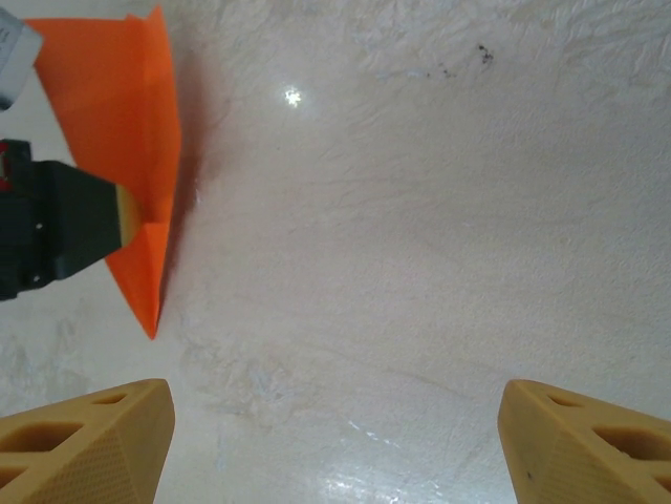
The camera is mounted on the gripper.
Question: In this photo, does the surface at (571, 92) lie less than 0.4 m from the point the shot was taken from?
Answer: yes

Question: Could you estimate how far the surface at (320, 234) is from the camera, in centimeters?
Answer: Looks like 21.2 cm.

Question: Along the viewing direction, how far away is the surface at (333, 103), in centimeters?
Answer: It's about 21.4 cm away.

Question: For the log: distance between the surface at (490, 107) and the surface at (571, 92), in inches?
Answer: It comes to 1.2 in.

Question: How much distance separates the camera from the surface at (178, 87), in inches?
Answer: About 11.2 in from the camera.

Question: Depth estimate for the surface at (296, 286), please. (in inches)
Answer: 8.6 in.

